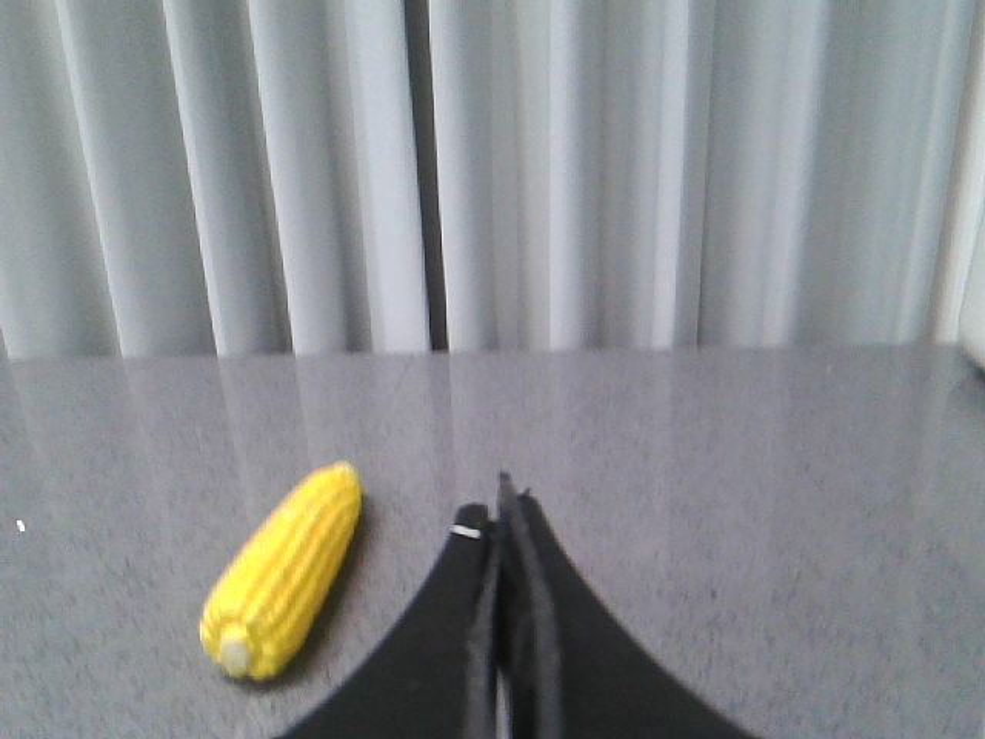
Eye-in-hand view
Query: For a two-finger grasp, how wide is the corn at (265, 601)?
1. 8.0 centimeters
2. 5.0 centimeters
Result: 2. 5.0 centimeters
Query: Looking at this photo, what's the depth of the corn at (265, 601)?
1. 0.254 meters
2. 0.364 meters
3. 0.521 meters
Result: 2. 0.364 meters
